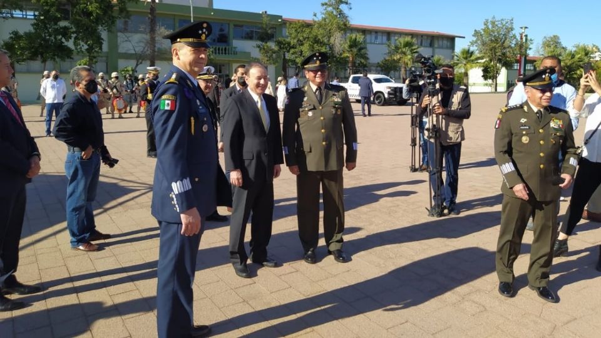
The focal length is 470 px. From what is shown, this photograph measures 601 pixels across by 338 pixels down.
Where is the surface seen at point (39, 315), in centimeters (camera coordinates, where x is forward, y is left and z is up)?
(378, 211, -118)

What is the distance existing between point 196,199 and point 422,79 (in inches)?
196

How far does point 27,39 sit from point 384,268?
115 feet

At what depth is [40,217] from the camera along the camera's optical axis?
6441mm

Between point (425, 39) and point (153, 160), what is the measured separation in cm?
6189

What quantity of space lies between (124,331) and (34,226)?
335 centimetres

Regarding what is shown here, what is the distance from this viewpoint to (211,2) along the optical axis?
50781 mm

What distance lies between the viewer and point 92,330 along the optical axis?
11.6ft

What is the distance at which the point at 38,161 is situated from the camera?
4.17 m

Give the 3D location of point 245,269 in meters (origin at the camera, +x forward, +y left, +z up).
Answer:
(4.58, 0.54, -0.98)

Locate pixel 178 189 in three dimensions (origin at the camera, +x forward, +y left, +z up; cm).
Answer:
(283, 74, -12)

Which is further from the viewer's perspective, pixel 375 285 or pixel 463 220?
pixel 463 220

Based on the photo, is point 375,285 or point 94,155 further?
point 94,155

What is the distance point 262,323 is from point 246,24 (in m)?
48.1

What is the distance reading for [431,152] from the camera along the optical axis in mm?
6914

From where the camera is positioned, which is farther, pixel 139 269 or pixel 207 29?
pixel 139 269

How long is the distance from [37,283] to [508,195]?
172 inches

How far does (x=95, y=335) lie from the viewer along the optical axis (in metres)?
3.46

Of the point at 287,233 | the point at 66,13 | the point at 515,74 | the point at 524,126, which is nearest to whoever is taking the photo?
the point at 524,126

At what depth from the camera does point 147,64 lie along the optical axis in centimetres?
4253

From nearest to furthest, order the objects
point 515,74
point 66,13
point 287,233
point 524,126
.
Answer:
1. point 524,126
2. point 287,233
3. point 66,13
4. point 515,74

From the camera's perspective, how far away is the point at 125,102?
22516 mm

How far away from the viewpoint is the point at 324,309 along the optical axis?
3.88 metres
